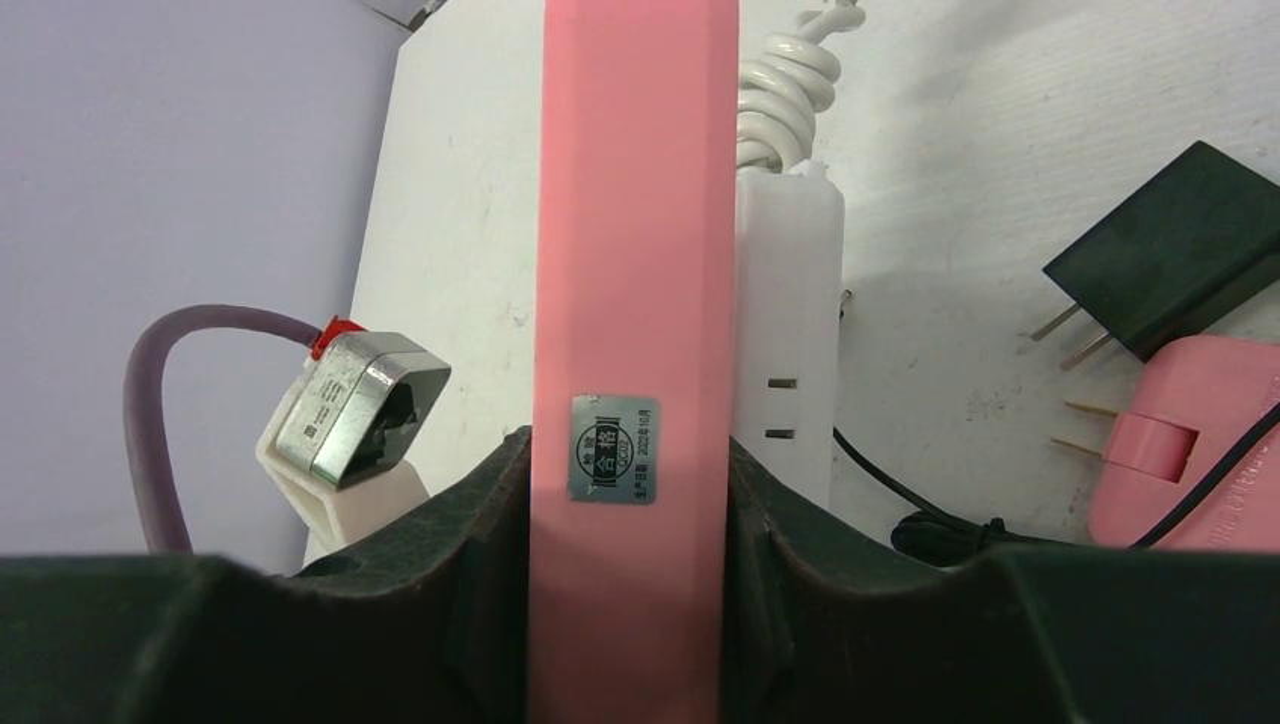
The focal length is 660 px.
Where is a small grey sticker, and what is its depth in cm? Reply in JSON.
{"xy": [615, 421], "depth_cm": 9.8}
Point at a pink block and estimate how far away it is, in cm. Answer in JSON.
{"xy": [633, 340], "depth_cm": 9.7}
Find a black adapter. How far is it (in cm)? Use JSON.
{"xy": [1175, 257], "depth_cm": 16.8}
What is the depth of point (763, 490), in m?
0.103
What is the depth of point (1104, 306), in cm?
17.8
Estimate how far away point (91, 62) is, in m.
0.609
